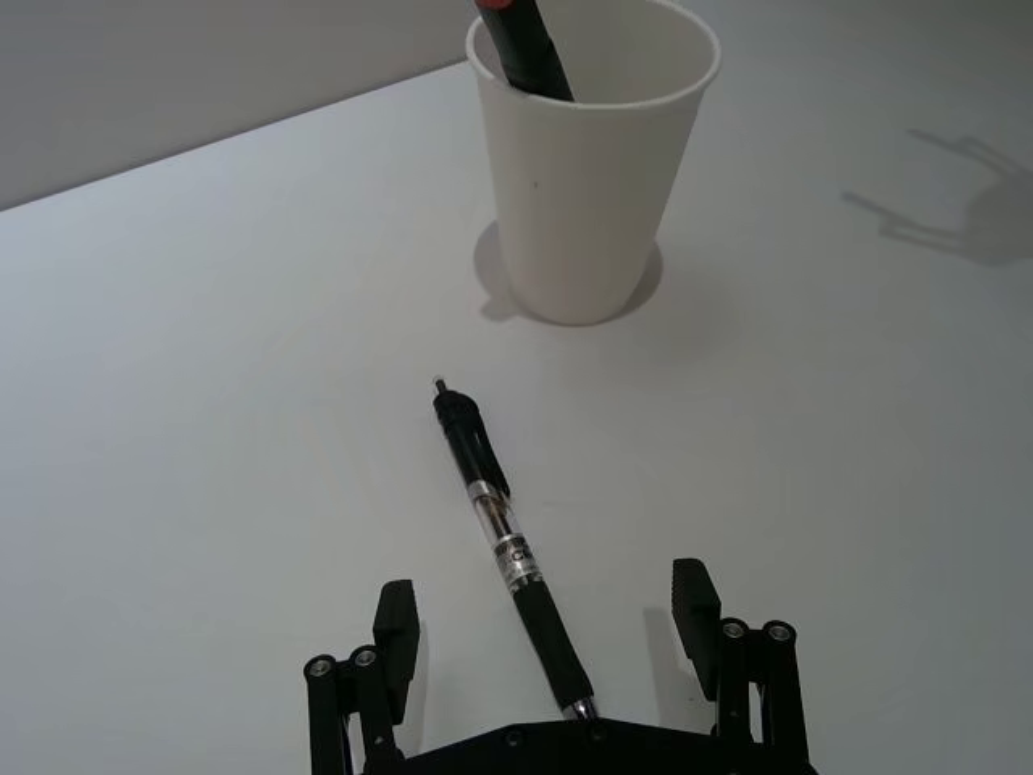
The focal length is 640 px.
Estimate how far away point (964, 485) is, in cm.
25.4
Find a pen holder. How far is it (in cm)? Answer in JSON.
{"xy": [589, 178], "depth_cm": 22.1}
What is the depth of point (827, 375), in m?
0.288
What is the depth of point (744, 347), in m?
0.295
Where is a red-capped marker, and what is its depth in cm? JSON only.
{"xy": [526, 41], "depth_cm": 18.3}
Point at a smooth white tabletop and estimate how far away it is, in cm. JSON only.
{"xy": [194, 404], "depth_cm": 25.8}
